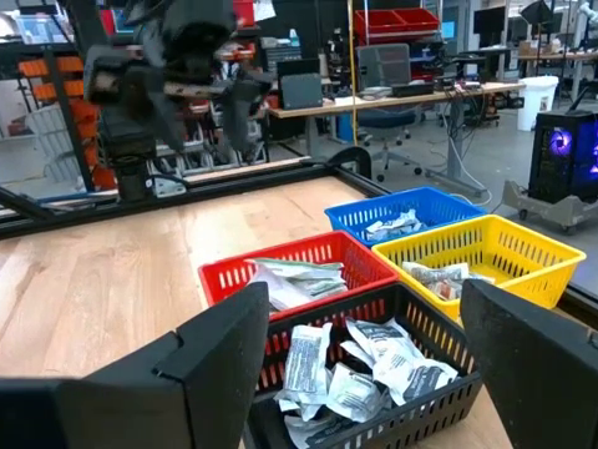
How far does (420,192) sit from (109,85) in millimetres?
364

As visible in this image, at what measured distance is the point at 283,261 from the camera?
14.84 inches

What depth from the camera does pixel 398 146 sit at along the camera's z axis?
4.11m

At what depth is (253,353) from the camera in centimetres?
9.1

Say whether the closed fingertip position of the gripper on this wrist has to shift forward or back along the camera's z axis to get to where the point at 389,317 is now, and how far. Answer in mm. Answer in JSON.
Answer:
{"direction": "forward", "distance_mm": 216}

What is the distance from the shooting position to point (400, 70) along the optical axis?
3.48 m

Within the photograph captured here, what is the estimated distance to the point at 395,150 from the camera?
401.0 cm

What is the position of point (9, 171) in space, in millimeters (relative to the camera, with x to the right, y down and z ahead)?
(-2687, -491, 3912)

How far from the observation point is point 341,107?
7.786 ft

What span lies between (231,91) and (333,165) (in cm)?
40.3

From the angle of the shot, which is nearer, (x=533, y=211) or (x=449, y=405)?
(x=449, y=405)

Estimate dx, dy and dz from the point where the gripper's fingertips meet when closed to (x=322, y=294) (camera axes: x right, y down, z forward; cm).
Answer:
(0.4, 4.4, 25.4)

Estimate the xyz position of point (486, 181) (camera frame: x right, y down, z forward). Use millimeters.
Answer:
(1382, -316, 2898)

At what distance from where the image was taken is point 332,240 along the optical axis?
41.8cm

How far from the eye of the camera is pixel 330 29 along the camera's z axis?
479.9cm

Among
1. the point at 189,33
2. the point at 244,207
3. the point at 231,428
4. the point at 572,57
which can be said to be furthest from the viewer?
the point at 572,57

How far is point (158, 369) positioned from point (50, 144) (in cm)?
294.5

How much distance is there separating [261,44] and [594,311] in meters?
2.29

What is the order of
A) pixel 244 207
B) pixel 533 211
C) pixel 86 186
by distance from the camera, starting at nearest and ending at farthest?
pixel 244 207, pixel 533 211, pixel 86 186

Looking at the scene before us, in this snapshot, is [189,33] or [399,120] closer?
[189,33]

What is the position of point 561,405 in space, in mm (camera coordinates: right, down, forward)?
(44, 31, 65)

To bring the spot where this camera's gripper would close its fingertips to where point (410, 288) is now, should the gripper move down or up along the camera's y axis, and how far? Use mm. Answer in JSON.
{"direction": "down", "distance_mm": 31}

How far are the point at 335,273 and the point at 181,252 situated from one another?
0.26m

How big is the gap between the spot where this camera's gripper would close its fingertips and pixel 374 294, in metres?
0.22

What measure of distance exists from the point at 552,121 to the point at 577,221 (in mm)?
564

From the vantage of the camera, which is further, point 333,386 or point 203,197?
point 203,197

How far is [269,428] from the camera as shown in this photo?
0.889 feet
